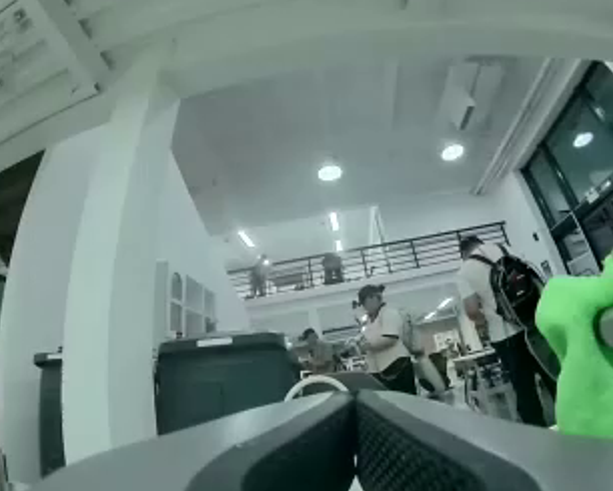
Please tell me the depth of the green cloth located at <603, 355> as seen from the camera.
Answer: roughly 0.11 metres
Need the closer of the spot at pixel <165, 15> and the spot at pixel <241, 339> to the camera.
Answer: the spot at pixel <241, 339>
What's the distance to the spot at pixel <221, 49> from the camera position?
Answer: roughly 1.38 metres
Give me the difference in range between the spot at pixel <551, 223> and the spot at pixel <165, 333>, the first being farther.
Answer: roughly 2.87 metres
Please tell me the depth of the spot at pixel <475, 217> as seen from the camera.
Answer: roughly 6.40 metres
